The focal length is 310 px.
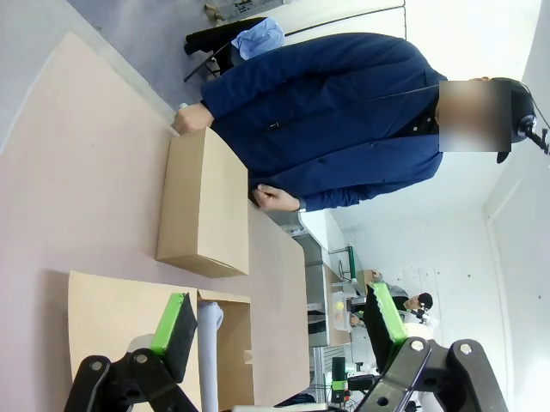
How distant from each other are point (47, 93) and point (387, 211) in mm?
4054

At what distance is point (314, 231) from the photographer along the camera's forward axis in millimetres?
1684

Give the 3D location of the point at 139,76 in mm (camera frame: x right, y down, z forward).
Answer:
(-811, -804, 1630)

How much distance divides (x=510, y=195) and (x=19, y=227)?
13.481 ft

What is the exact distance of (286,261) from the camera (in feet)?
3.590

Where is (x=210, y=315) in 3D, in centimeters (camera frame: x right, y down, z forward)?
(-10.0, 16.5, 46.3)

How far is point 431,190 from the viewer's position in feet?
11.552

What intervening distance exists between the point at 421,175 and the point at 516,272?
10.269 ft

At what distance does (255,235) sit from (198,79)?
1949mm

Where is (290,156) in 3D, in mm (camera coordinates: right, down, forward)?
(42, -141, 802)

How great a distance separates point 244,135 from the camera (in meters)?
0.795

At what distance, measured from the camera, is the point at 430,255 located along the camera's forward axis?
3609 millimetres

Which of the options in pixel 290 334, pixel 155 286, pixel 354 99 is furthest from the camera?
pixel 290 334

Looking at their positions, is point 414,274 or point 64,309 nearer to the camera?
point 64,309

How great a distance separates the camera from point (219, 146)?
584 mm

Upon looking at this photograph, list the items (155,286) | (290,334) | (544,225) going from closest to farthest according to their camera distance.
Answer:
(155,286)
(290,334)
(544,225)

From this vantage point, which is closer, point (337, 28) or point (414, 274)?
point (337, 28)

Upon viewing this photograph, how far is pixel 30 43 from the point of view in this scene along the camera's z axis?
0.865m

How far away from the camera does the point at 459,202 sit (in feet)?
11.909

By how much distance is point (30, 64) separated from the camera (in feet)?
2.885

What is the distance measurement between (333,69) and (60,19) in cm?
133.9

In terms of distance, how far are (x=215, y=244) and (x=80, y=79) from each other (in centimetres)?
34.7

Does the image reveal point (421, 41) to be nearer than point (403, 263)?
Yes
